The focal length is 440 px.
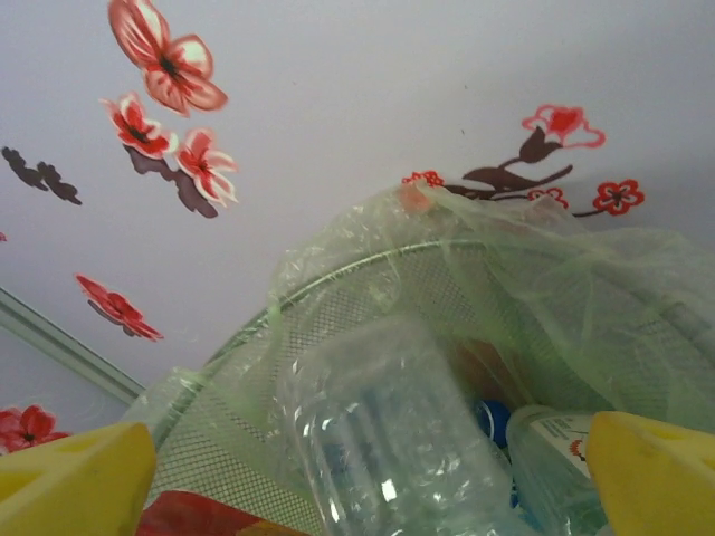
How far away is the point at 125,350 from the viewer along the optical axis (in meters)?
0.596

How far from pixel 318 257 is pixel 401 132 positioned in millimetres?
85

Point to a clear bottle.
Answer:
(391, 436)

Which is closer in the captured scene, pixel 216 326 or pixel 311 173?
pixel 311 173

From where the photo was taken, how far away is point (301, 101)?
227mm

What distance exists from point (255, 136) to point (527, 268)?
169 mm

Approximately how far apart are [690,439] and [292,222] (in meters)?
0.255

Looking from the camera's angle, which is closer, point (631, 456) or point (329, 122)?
point (631, 456)

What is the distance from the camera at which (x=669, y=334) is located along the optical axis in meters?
0.145

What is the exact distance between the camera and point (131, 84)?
256 mm

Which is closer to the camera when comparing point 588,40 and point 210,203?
point 588,40

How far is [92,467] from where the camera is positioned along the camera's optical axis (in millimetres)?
75

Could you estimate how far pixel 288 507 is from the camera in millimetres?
266

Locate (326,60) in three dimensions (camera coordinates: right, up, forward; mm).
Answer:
(-16, 99, 207)

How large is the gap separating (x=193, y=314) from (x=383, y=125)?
1.042 ft

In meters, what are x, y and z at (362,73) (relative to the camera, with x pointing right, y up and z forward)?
(0.001, 0.093, 0.206)

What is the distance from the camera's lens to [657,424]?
8.2cm

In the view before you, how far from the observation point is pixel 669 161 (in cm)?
18.8
